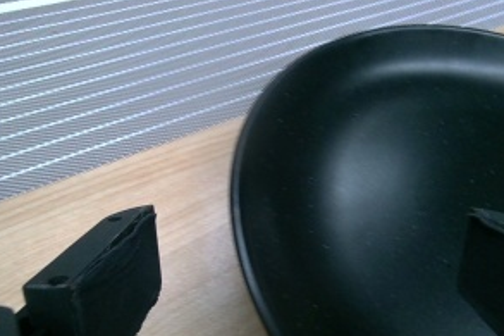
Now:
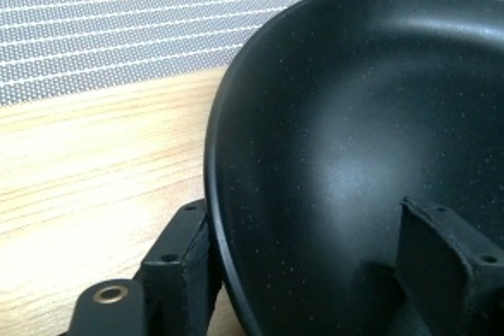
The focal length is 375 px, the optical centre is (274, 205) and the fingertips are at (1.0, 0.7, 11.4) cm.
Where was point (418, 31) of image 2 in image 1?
[397, 73]
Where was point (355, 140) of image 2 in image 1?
[349, 180]
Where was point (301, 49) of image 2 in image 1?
[296, 106]
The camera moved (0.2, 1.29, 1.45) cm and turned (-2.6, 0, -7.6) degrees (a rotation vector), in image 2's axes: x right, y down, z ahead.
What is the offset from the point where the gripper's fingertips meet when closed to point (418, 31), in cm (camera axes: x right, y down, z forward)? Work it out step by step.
Same point in image 1: (397, 73)
Lens distortion: small
Corrected for the turn = (397, 73) rotated by (2.6, 0, 7.6) degrees = (417, 71)
Shift in y = 71 - 31 = 40 px
Pixels from centre = 71 - 205 = -134 px
Depth = (focal length * move down - pixels from centre * move ahead) / shift = (375 * 1.29 - (-134) * 1.45) / 40 = (483.75 - (-194.3)) / 40 = 678.05 / 40 = 17.0 cm
Right of the camera = (x - centre x) * depth / focal length = (418 - 274) * 17.0 / 375 = 6.5 cm
Down from the camera = (y - centre y) * depth / focal length = (31 - 205) * 17.0 / 375 = -7.9 cm
Offset = (right, down, depth) - fingertips = (6.5, -7.9, 17.0) - (1.0, 0.7, 11.4) = (5.5, -8.6, 5.6) cm
Between the fingers? no
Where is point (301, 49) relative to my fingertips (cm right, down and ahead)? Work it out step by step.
Same point in image 1: (296, 106)
Lens distortion: small
Corrected for the turn = (296, 106) rotated by (2.6, 0, 7.6) degrees = (310, 91)
Shift in y = 91 - 49 = 42 px
Pixels from centre = 91 - 205 = -114 px
Depth = (focal length * move down - pixels from centre * move ahead) / shift = (375 * 1.29 - (-114) * 1.45) / 42 = (483.75 - (-165.3)) / 42 = 649.05 / 42 = 15.5 cm
Right of the camera = (x - centre x) * depth / focal length = (301 - 274) * 15.5 / 375 = 1.1 cm
Down from the camera = (y - centre y) * depth / focal length = (49 - 205) * 15.5 / 375 = -6.4 cm
Offset = (right, down, depth) - fingertips = (1.1, -6.4, 15.5) - (1.0, 0.7, 11.4) = (0.1, -7.1, 4.1) cm
Between the fingers? no
